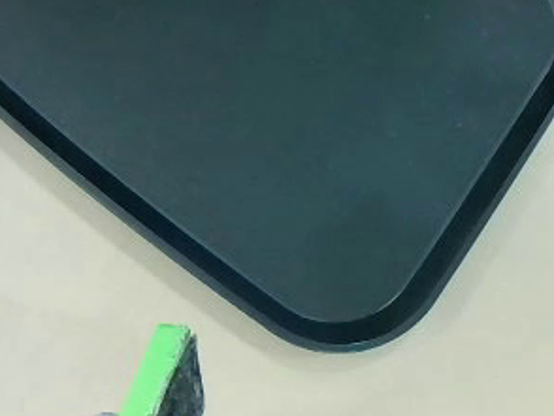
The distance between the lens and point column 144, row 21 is 33.8 cm.
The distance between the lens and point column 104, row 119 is 33.3 cm.
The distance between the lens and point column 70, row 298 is 32.8 cm.
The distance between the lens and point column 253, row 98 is 34.2 cm.
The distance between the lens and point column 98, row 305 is 32.9 cm.
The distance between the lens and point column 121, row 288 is 33.1 cm.
